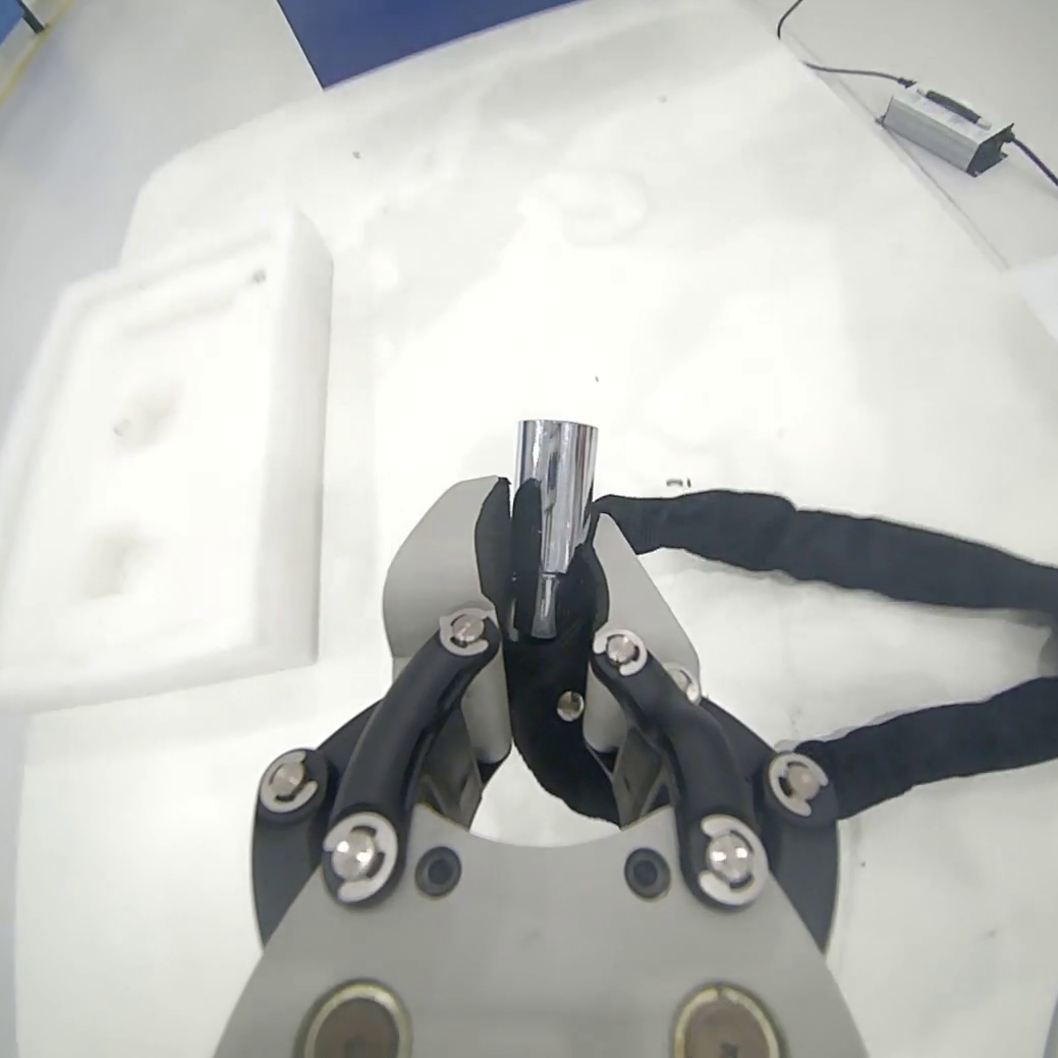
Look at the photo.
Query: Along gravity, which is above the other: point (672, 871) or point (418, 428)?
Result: point (672, 871)
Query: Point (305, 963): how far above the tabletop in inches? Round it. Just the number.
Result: 6
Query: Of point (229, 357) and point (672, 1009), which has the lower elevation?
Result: point (229, 357)
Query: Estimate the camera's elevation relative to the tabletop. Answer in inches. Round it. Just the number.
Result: 9
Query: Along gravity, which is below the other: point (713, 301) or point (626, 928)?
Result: point (713, 301)
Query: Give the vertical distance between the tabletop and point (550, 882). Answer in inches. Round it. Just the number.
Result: 6
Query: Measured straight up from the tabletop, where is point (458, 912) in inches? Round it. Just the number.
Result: 6
